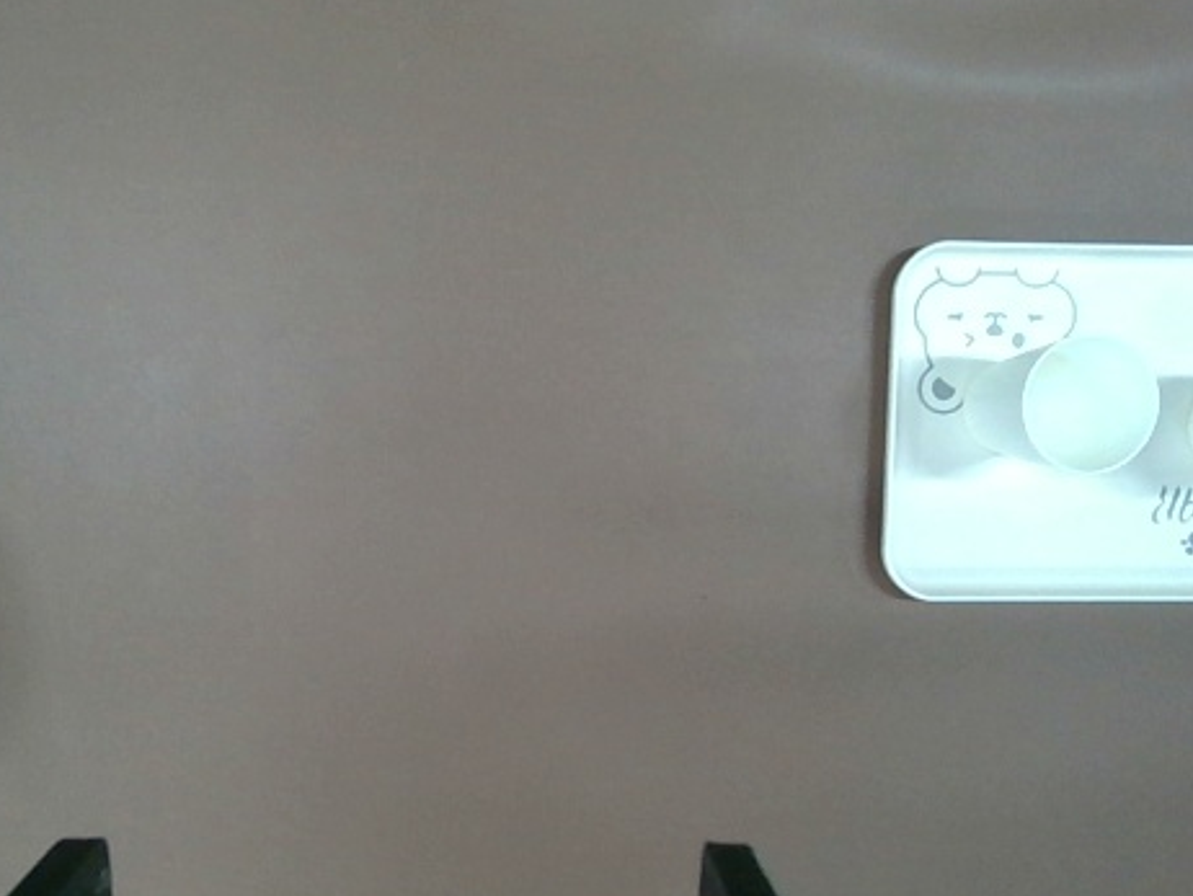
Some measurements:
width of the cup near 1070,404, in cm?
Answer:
It measures about 6.9 centimetres.
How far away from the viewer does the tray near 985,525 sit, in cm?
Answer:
Maybe 62.7 centimetres.
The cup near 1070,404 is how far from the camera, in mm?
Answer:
Roughly 543 millimetres.
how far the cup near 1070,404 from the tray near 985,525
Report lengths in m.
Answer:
Roughly 0.107 metres in a straight line.
